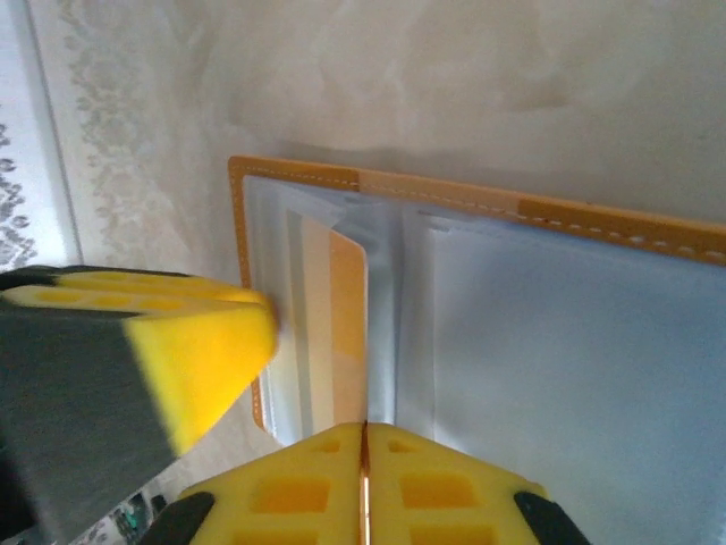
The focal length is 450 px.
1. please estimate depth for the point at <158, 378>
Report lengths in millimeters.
About 101 millimeters.
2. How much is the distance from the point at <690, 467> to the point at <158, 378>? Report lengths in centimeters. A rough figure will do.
They're about 10 centimeters apart.
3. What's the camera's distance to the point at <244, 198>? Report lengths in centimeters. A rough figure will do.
Close to 14 centimeters.
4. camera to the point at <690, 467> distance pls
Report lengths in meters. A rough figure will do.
Roughly 0.06 meters from the viewpoint.
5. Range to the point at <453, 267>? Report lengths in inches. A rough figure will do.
The point at <453, 267> sits about 3 inches away.
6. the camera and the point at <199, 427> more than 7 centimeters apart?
Yep.
